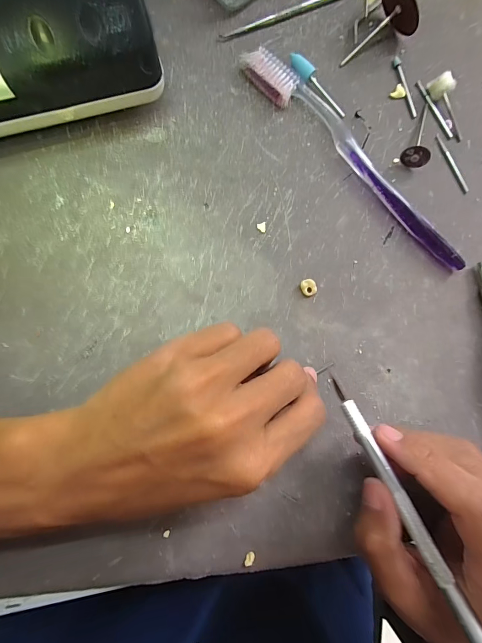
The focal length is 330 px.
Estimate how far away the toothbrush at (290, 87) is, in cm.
21.2
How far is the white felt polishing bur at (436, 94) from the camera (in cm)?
22.1
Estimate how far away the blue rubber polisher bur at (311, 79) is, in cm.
21.4
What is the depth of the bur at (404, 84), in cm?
22.2
